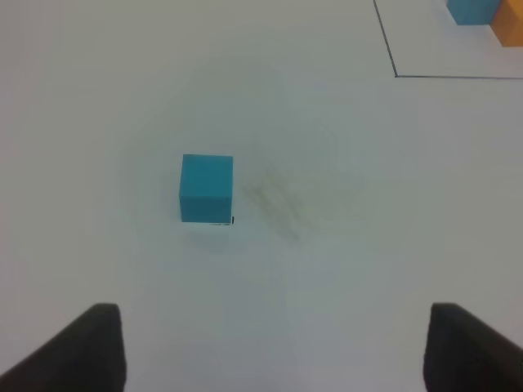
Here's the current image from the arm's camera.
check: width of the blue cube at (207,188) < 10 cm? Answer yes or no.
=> Yes.
